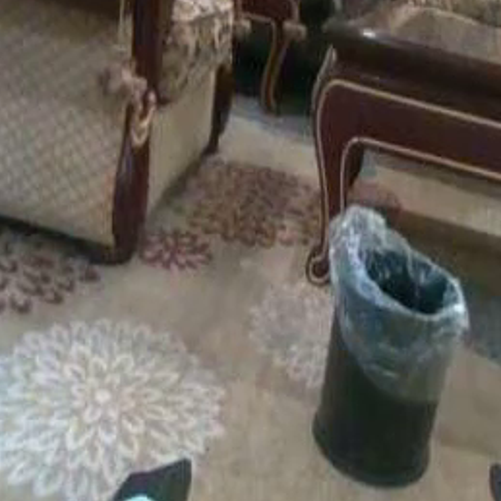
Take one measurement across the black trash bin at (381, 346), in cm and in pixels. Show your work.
Real span ≈ 21.8 cm
Edge pixels: (329, 342), (452, 353)
Span in pixels = √((452 - 329)² + (353 - 342)²) = 123 px
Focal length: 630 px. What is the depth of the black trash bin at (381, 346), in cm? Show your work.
Distance from the camera = focal length × real span / span in pixels = 630 × 21.8 / 123 = 111.7 cm
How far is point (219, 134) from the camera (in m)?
2.301
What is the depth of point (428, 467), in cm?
120.1
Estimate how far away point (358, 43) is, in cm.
150.6
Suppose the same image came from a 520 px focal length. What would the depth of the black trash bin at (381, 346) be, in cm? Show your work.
Distance from the camera = focal length × real span / span in pixels = 520 × 21.8 / 123 = 92.2 cm
